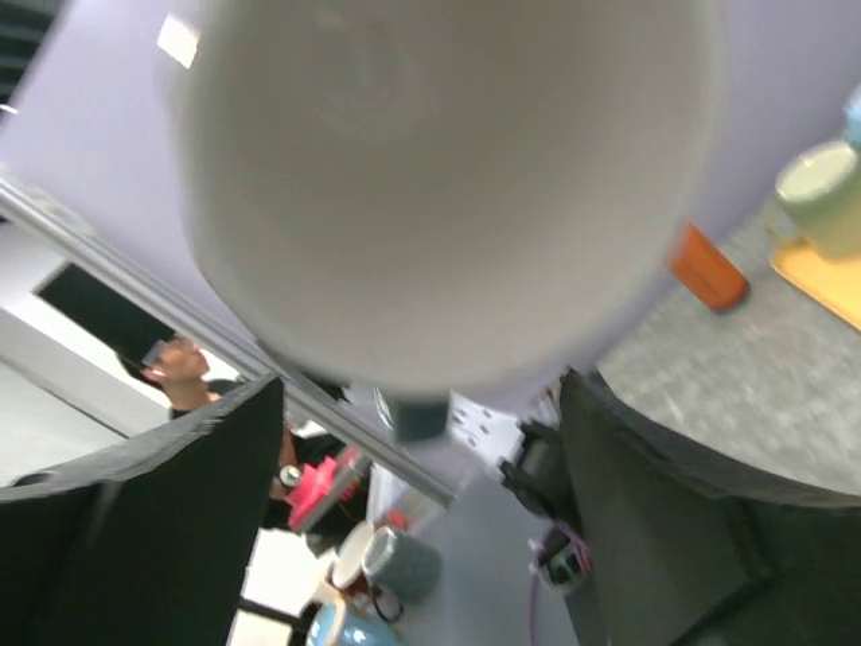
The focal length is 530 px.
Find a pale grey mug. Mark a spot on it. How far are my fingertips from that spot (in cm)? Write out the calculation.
Where the fingertips would meet: pixel (421, 386), depth ~ 14.9 cm
Pale grey mug: pixel (398, 564), depth ~ 78.1 cm
Ahead = object depth - fingertip depth = 78.1 - 14.9 = 63.2 cm
Right of the fingertips ~ -5.6 cm
Down from the fingertips ~ 34.3 cm
Straight-line distance = sqrt(ahead**2 + right**2 + down**2) = sqrt(63.2**2 + (-5.6)**2 + 34.3**2) = 72.1 cm
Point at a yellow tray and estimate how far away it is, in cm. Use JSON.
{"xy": [832, 283], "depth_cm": 54.8}
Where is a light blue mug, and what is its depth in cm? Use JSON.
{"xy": [342, 625], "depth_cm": 70.6}
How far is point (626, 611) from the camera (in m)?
0.09
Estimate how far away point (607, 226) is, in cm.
10.7
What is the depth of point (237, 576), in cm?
11.2
